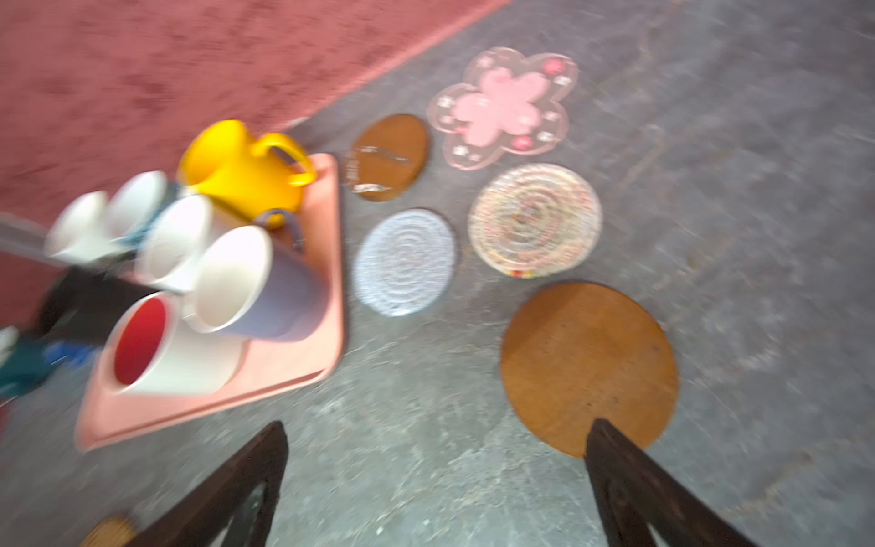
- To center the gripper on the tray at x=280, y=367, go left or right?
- Left
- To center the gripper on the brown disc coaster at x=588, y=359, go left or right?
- Right
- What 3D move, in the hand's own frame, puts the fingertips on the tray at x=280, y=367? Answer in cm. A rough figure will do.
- 15 cm to the left / 14 cm down / 17 cm forward
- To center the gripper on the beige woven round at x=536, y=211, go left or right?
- Right
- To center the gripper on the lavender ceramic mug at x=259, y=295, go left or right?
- Left
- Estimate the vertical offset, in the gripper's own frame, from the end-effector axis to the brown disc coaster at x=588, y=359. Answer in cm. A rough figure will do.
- 6 cm down
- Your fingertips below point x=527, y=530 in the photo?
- No
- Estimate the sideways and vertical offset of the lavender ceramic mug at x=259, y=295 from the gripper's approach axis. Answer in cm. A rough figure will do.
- 13 cm to the left / 4 cm down
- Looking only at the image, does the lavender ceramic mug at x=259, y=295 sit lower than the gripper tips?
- No
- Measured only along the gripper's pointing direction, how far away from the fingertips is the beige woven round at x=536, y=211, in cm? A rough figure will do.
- 20 cm
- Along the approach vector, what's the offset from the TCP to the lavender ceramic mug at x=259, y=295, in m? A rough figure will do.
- 0.14 m
